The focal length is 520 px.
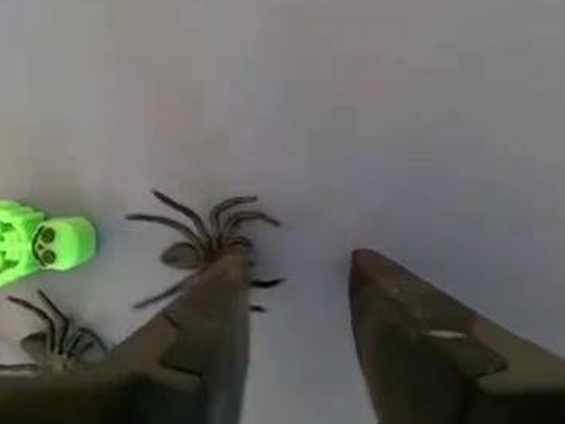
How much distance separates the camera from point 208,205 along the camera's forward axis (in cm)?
11.1

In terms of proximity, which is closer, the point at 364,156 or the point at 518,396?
the point at 518,396

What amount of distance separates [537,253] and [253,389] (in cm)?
6.4

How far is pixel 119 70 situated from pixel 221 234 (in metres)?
0.04

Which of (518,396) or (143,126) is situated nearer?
(518,396)

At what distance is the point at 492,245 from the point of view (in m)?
0.10

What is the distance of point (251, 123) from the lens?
10.6 cm

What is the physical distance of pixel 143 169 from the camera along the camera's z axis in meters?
0.11

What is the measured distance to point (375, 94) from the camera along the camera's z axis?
10.1 cm

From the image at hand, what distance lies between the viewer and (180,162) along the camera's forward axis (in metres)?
0.11

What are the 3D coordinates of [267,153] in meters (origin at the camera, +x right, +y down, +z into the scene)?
(-0.003, -0.012, 0.106)

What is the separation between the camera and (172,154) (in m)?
0.11

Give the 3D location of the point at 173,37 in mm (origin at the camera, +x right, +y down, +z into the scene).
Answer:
(-23, -37, 106)

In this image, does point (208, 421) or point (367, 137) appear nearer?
point (208, 421)

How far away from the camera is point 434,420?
0.231 ft

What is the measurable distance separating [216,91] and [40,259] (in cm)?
5.3

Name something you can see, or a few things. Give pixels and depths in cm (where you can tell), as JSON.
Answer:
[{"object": "black spider", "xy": [213, 250]}, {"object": "green skeleton", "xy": [27, 245], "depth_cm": 11.1}]

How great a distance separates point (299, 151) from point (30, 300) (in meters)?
0.07
